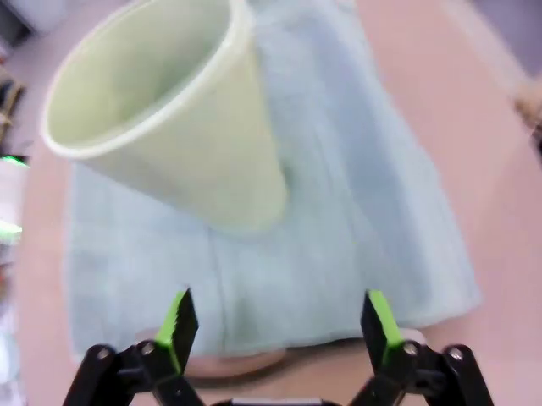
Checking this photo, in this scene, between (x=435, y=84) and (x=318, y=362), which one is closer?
(x=318, y=362)

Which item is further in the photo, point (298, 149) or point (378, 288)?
point (298, 149)

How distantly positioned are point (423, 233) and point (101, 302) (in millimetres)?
256

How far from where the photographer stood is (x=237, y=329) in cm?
20.0

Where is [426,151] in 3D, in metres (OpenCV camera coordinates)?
(0.118, -0.046, 0.219)

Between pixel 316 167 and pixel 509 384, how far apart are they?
22.4 centimetres

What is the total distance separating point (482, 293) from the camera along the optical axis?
177mm

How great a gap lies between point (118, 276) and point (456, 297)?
0.26 metres

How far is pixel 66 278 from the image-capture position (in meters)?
0.24

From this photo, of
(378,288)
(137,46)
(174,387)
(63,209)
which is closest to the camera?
(174,387)

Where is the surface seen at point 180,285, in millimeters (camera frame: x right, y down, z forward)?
(-70, 56, 217)

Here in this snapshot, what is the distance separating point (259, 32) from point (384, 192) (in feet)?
0.75

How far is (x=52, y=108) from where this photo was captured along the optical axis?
9.8cm

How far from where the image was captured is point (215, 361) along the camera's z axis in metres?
0.21

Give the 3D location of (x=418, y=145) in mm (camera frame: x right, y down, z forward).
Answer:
(112, -50, 219)

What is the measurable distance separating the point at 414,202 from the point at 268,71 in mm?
182

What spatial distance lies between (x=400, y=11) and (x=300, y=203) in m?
0.26

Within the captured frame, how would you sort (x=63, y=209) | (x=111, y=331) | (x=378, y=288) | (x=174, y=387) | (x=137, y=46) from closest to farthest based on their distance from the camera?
(x=174, y=387) → (x=137, y=46) → (x=378, y=288) → (x=111, y=331) → (x=63, y=209)

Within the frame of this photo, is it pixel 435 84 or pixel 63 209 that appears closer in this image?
pixel 435 84

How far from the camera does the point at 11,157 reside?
46.4 centimetres

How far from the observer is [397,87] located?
0.24m

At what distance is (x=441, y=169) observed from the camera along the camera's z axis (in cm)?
21.1

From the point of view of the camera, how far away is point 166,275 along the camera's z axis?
22.3 cm
